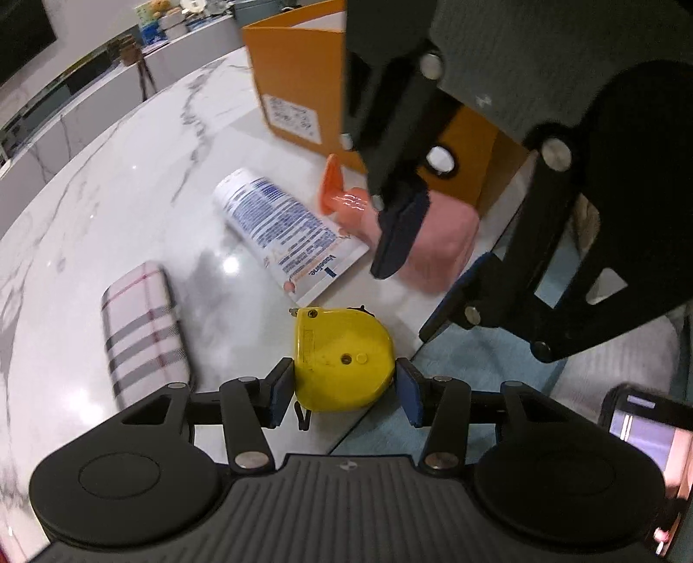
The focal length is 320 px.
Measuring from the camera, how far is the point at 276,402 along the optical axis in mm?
111

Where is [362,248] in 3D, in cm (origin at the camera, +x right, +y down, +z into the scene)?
(0.9, -2.5, 20.5)

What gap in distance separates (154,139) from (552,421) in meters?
0.458

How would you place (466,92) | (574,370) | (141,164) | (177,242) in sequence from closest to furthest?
(466,92)
(574,370)
(177,242)
(141,164)

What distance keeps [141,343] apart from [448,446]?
175mm

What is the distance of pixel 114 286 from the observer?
18.8 cm

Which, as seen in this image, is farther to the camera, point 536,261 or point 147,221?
point 147,221

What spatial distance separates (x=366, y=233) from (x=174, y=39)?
1866 mm

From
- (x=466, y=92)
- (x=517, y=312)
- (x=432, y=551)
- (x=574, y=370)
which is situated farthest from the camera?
(x=574, y=370)

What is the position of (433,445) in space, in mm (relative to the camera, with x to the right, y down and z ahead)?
(19, 36, 65)

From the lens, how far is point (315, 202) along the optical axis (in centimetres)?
23.3

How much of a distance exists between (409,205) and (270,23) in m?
0.231

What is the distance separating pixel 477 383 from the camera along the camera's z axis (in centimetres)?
15.9

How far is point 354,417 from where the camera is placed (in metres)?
0.157

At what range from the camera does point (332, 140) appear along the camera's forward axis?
236mm

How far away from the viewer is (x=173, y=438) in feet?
0.203

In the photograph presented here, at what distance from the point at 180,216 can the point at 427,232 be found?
0.664ft

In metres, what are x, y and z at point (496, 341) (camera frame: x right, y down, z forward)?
(0.085, 0.030, 0.170)

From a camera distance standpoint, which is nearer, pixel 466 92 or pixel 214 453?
pixel 466 92

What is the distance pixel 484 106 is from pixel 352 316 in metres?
0.116

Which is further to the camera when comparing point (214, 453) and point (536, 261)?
point (214, 453)

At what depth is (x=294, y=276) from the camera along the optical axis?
0.629ft

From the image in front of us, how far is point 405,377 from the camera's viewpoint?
0.413 feet
